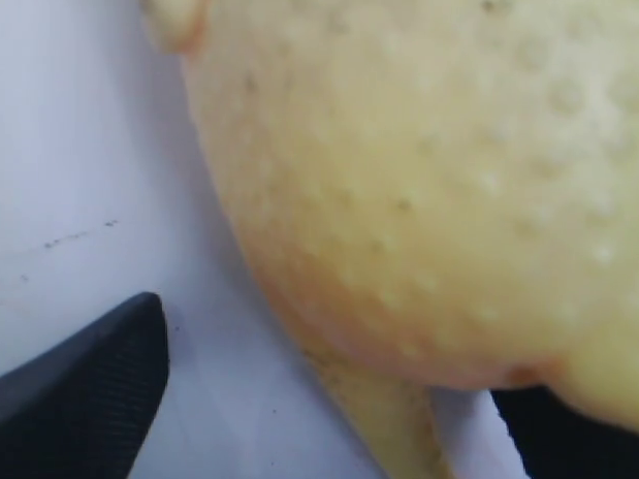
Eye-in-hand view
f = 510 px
Query: Let me know how far beyond the chicken located at 434,177 the spot at 19,112 sits along the viewing direction. Answer in centimetres.
Result: 5.0 centimetres.
Query: How far away from the viewer does the spot at 176,448 sit? Answer in centimetres.
Result: 12.5 centimetres.
Query: Tell me whether the spot at 312,117 is closer to the camera than the spot at 306,372.
Result: Yes.
Query: Of the spot at 120,6 and the spot at 404,370, which lies nearer to the camera?
Result: The spot at 404,370.
Query: Compute the norm of the vector from the chicken located at 434,177 to the spot at 312,117. Answer in centimetres.
Result: 1.7 centimetres.
Query: More than 8 centimetres between the camera and the spot at 434,265?
Result: No.
Query: How much distance lies between the spot at 404,370 and the spot at 176,448, point to point? Answer in centimetres.
Result: 7.6 centimetres.
Query: Compute the norm of the vector from the spot at 306,372 to the spot at 120,6. Answer in centimetres.
Result: 9.1 centimetres.
